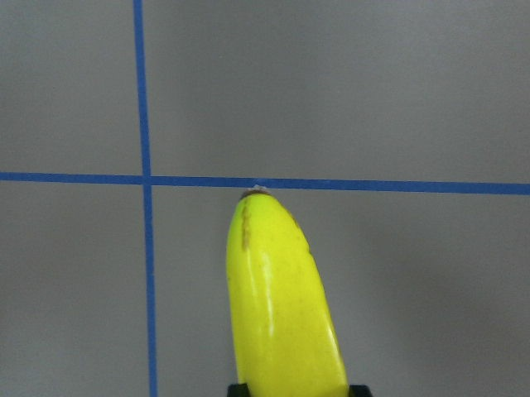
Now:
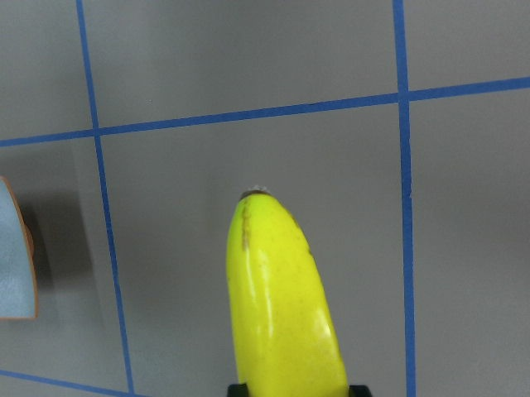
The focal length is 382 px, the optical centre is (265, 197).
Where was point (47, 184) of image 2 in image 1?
out of view
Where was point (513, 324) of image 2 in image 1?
out of view
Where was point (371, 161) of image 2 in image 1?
[120, 237]
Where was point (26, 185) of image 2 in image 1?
out of view
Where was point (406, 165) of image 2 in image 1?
[149, 244]
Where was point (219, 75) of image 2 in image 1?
out of view
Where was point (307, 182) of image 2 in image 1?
[65, 249]
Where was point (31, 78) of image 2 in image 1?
out of view
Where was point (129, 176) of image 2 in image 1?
out of view
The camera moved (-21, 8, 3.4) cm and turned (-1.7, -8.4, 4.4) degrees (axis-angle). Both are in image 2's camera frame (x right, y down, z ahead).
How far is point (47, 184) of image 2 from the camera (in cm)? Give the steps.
In image 1: out of view, so can't triangulate
Estimated depth ≈ 57.7 cm
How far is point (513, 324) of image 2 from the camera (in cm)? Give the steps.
In image 1: out of view, so can't triangulate
Estimated depth ≈ 39.1 cm
